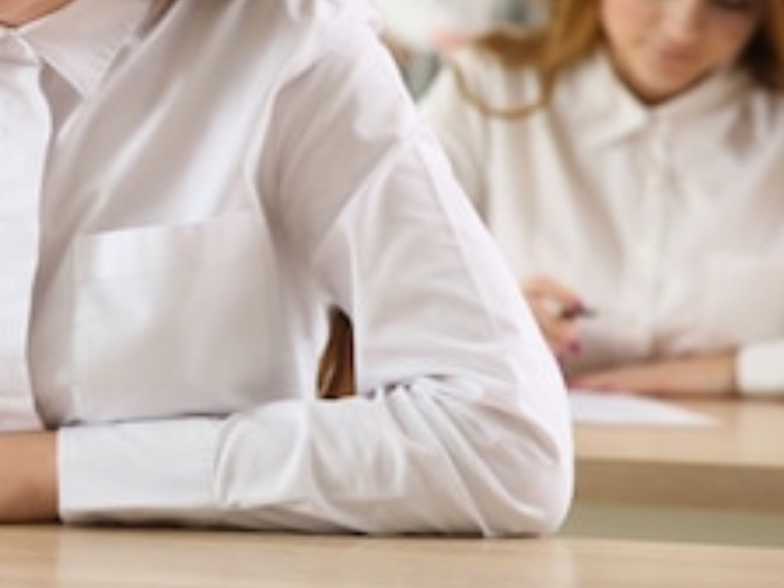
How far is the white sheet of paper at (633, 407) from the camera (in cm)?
263.3
